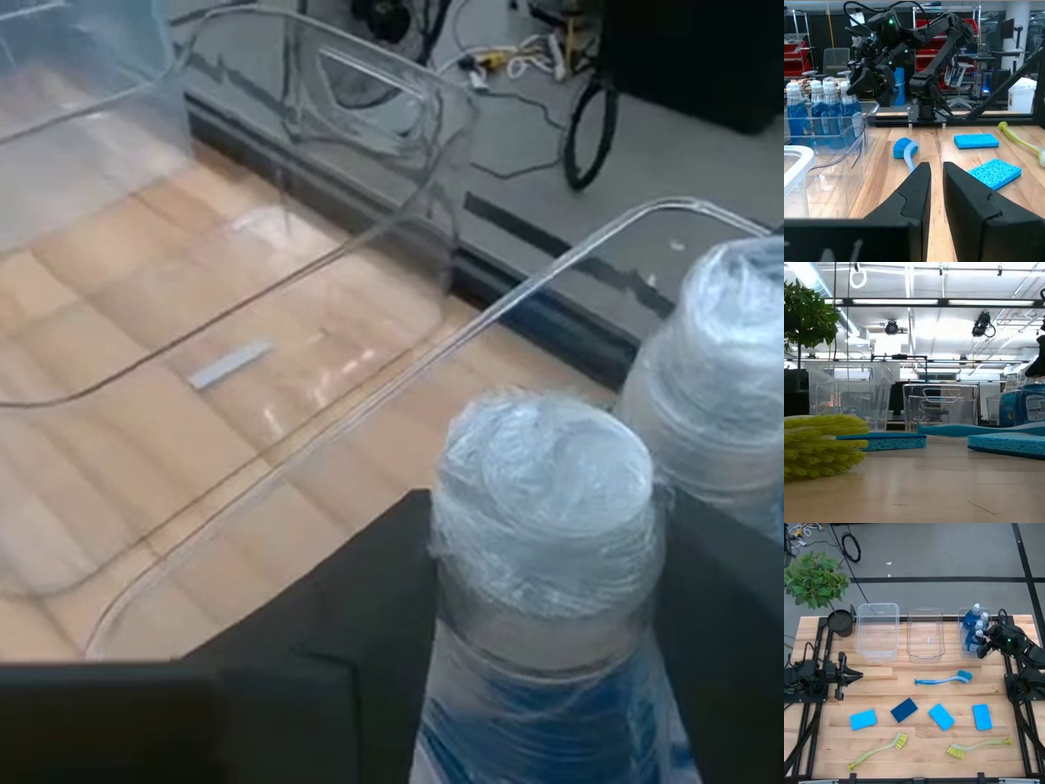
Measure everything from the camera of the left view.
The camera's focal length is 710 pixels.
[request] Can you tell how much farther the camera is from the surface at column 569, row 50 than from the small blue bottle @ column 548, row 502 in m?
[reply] About 2.309 m further away.
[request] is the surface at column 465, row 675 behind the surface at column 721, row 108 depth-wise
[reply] no
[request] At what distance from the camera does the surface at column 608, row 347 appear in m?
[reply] Close to 0.313 m.
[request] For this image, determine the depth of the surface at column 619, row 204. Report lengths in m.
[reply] Estimated at 1.845 m.
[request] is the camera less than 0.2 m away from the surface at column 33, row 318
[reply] no
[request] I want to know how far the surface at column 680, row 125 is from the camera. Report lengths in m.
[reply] The depth is 2.119 m.
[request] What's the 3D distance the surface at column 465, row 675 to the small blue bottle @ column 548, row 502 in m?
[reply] That's roughly 0.031 m.
